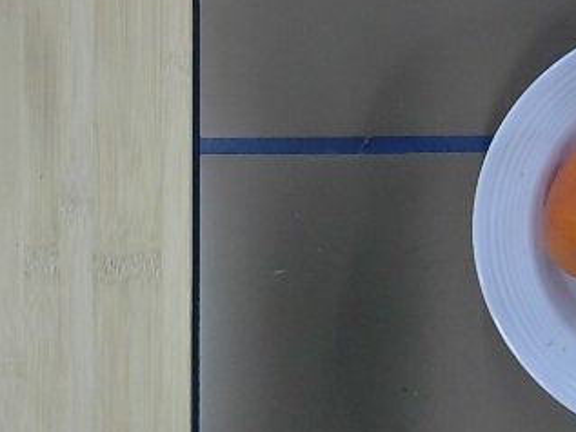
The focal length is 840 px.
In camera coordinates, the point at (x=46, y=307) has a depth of 18.7 inches.
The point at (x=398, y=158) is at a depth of 19.3 inches.
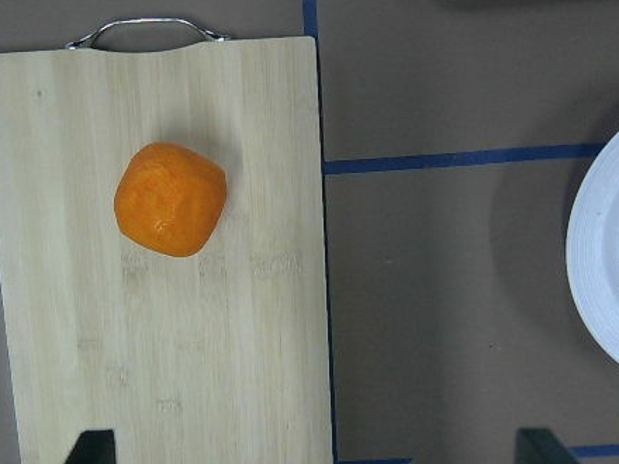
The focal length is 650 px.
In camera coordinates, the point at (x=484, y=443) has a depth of 20.8 inches.
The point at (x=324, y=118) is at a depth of 18.8 inches.
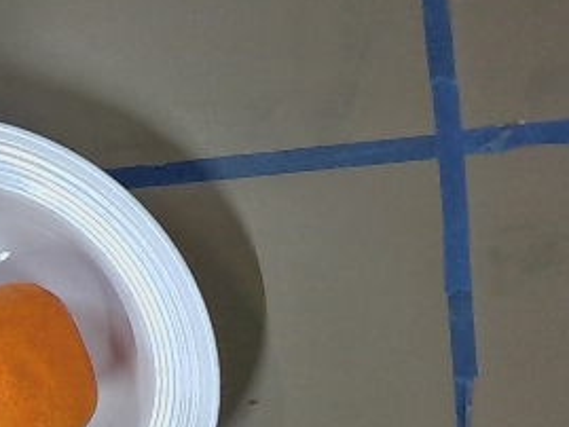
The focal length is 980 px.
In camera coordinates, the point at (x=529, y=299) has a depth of 16.4 inches.
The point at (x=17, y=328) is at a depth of 15.2 inches.
